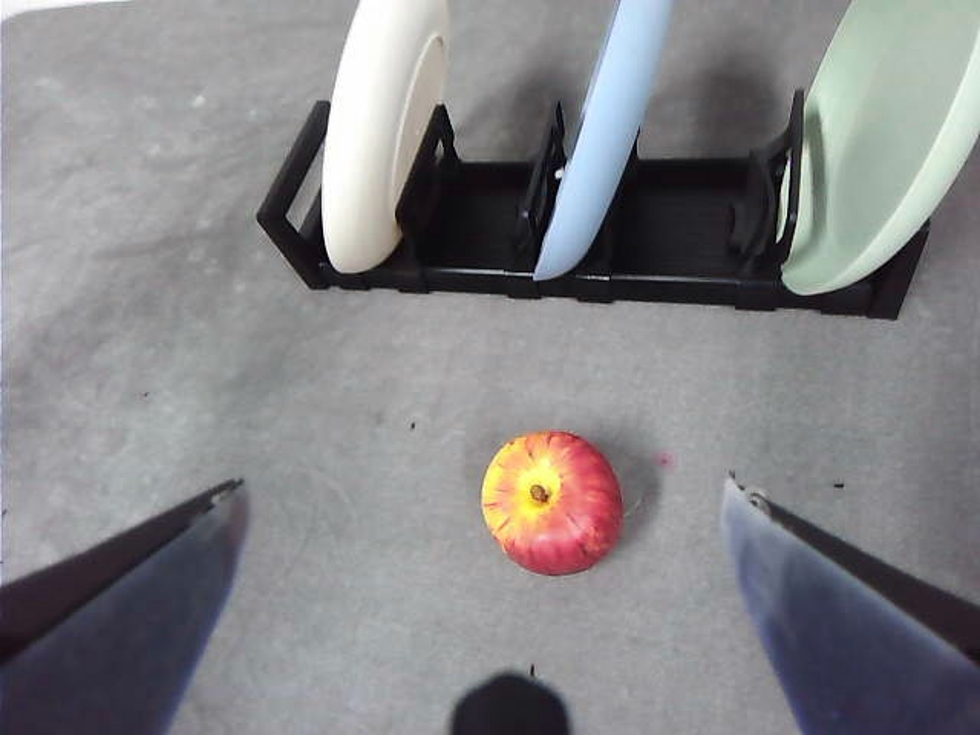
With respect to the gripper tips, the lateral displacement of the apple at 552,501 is 2.5 centimetres right.
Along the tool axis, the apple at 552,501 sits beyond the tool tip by 17.5 centimetres.
